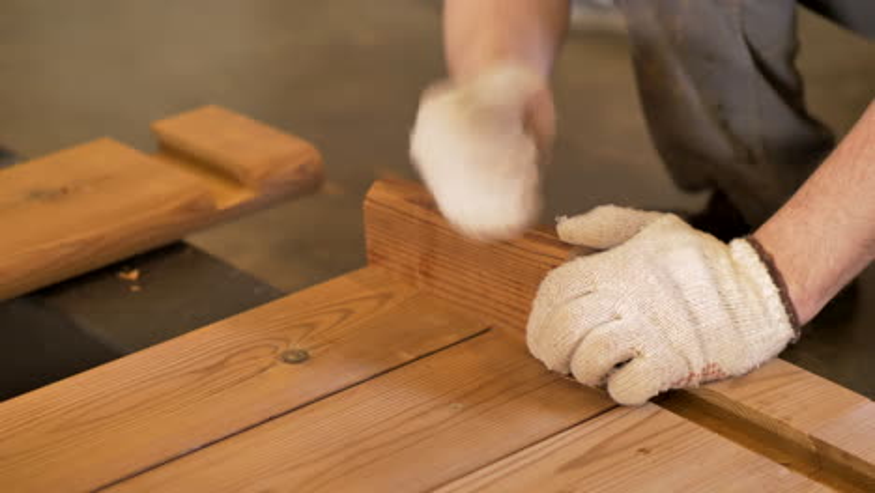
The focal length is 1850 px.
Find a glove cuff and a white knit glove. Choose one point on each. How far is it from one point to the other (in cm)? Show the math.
Glove cuff: at (776, 282), depth ≈ 117.7 cm
White knit glove: at (655, 307), depth ≈ 115.1 cm
Gap across the image ≈ 8.2 cm
Depth gap = 117.7 - 115.1 = 2.6 cm
Straight-line distance = sqrt(gap across the image^2 + depth gap^2) = sqrt(8.2^2 + 2.6^2) = 8.6 cm
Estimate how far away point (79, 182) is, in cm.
148.3
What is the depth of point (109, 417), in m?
1.154
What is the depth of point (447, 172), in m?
1.231
